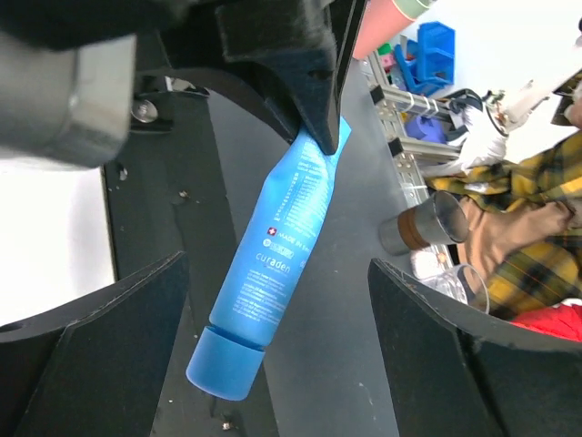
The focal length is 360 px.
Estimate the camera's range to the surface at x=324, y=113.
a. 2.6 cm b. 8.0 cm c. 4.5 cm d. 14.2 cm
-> d
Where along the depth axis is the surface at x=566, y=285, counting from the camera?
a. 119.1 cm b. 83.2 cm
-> b
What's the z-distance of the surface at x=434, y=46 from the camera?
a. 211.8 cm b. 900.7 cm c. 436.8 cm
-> a
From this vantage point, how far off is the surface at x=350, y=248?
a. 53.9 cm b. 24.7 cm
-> a
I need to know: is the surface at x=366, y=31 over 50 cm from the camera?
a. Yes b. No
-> a
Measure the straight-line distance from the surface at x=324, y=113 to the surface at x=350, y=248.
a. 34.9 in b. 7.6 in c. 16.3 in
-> c
